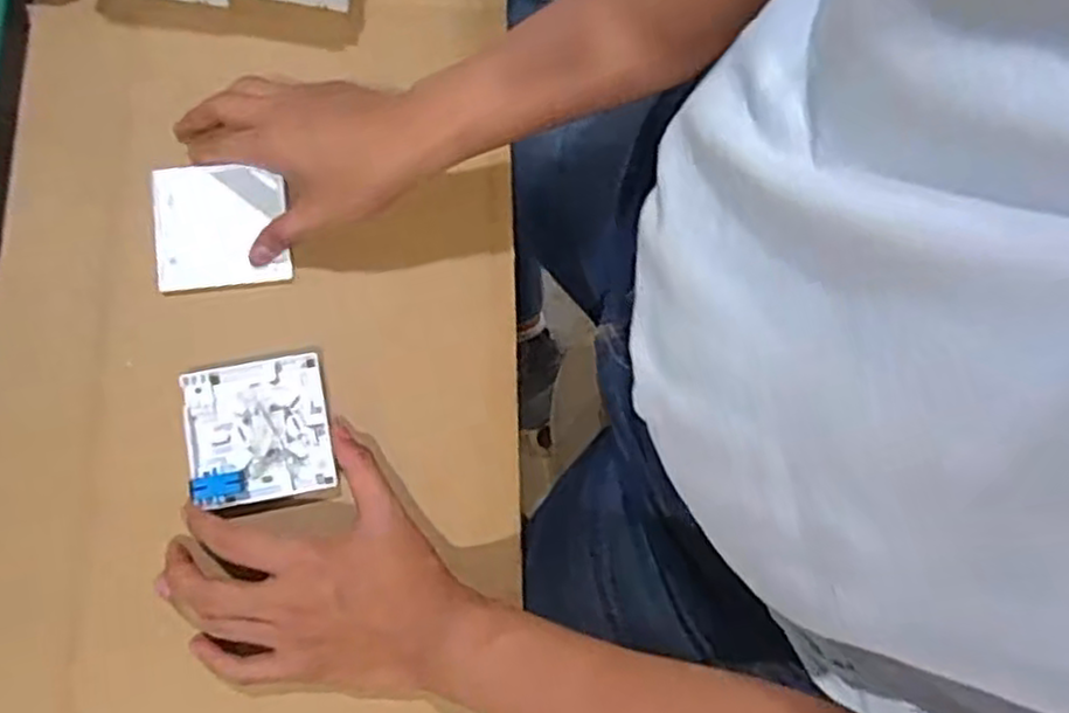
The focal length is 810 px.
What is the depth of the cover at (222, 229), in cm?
55.0
